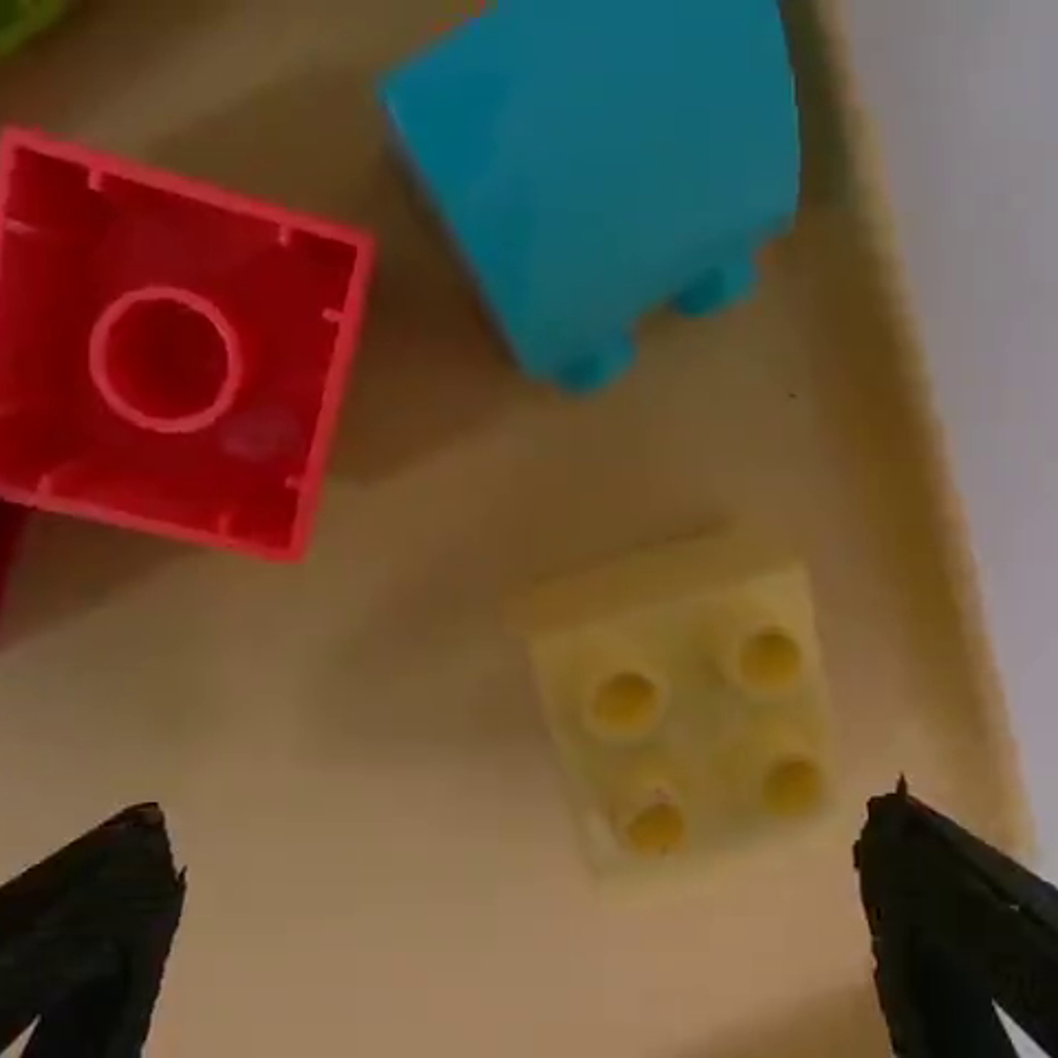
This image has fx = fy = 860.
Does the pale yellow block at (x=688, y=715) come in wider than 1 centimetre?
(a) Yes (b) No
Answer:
(a)
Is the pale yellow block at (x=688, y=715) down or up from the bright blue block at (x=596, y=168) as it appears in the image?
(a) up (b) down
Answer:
(b)
